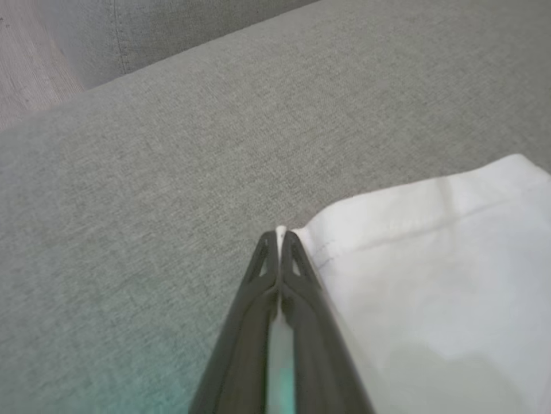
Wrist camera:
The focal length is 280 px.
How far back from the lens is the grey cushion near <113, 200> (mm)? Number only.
120

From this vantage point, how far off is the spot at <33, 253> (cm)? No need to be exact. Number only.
11

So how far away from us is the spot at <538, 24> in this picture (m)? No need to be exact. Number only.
0.18

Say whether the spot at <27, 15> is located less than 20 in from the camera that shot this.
no

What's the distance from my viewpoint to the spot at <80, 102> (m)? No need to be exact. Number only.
0.15

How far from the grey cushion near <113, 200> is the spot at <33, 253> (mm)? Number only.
37

